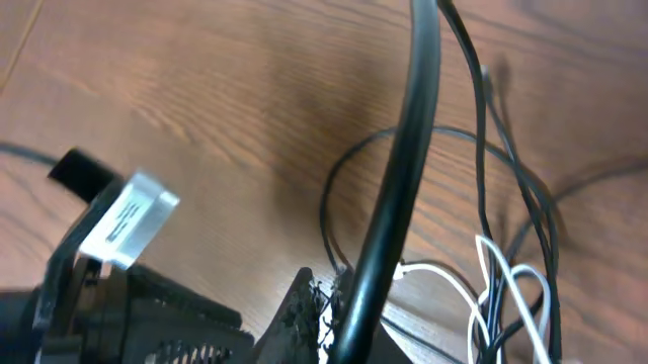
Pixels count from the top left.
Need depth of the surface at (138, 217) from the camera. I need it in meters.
0.15 m from the camera.
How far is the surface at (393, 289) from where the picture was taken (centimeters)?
About 29 cm.
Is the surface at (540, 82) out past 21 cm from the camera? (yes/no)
yes
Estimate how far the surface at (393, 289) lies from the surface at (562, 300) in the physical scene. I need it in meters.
Estimated: 0.12 m.
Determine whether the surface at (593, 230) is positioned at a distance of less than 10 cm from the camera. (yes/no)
no
